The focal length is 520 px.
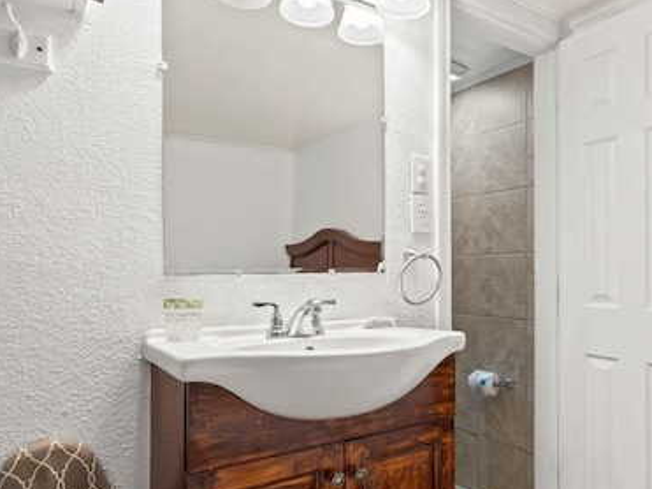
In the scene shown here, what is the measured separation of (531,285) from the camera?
7.47 feet

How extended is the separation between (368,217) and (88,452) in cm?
95

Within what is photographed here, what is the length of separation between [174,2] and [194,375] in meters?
0.97

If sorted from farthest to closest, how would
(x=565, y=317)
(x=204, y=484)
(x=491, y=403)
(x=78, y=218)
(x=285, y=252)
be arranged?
(x=491, y=403) → (x=565, y=317) → (x=285, y=252) → (x=78, y=218) → (x=204, y=484)

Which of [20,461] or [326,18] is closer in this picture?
[20,461]

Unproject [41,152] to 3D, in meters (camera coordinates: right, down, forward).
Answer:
(-0.61, -0.20, 1.28)

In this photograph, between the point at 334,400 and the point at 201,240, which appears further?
the point at 201,240

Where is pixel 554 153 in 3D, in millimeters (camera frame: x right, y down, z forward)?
(983, -389, 2099)

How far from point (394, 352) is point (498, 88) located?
191 centimetres

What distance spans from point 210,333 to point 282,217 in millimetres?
378

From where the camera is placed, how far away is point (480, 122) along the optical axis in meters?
2.65

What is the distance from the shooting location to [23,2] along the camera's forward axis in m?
1.28

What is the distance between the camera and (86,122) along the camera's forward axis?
4.34 feet

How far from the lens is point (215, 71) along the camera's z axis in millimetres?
1492

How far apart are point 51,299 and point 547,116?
75.7 inches

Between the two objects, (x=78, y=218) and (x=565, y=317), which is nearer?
(x=78, y=218)

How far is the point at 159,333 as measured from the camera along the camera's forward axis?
135cm

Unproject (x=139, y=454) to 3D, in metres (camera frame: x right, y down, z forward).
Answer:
(-0.44, 0.51, 1.33)

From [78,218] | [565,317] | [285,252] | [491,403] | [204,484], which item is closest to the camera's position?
[204,484]

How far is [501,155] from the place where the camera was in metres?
2.50

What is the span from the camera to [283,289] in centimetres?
152

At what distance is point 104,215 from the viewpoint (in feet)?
4.35

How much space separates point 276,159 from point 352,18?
1.74ft
